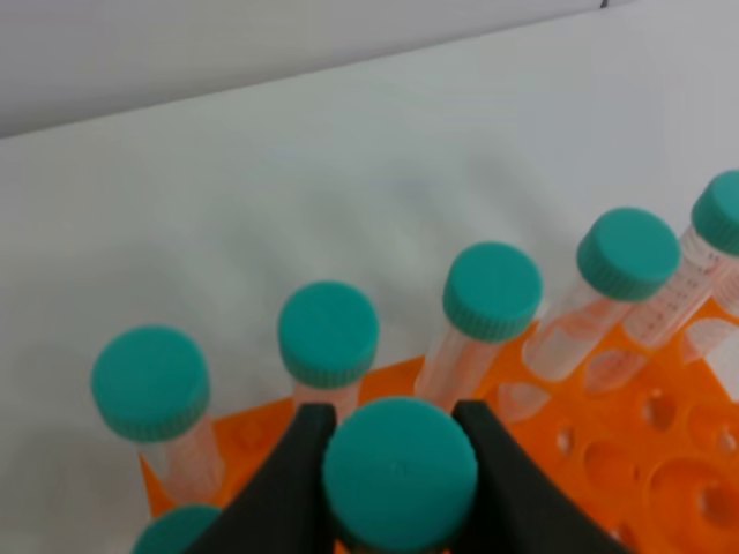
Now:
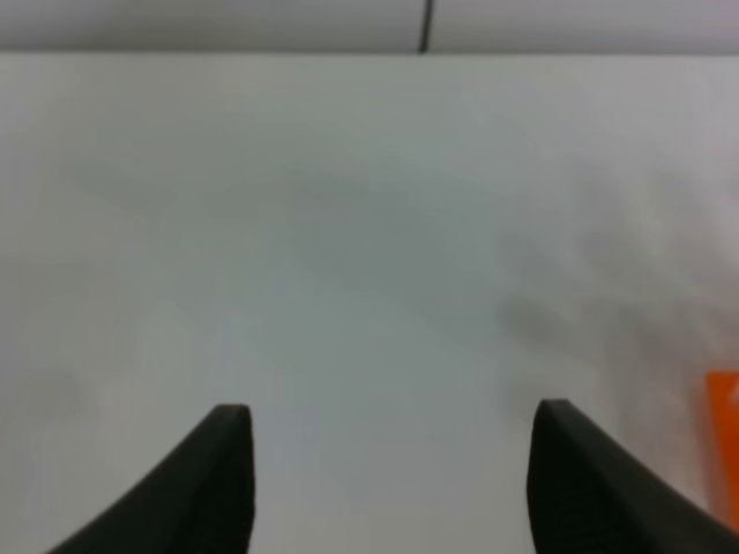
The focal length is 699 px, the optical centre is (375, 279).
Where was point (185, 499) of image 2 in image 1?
on the gripper
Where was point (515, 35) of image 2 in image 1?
out of view
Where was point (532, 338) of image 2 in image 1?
out of view
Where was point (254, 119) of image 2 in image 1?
out of view
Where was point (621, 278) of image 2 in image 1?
[22, 385]
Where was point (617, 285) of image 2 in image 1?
[15, 396]
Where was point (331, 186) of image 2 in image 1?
out of view
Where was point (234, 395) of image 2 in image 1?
out of view
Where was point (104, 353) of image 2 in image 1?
out of view
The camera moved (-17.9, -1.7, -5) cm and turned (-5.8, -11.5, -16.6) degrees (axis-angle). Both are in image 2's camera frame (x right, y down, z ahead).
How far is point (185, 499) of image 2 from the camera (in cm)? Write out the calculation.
Match in image 1: it moves with the camera, so can't triangulate
Estimated depth ~ 8.6 cm
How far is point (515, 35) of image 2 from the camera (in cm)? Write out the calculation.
Match in image 1: out of view, so can't triangulate
Estimated depth ~ 37.3 cm
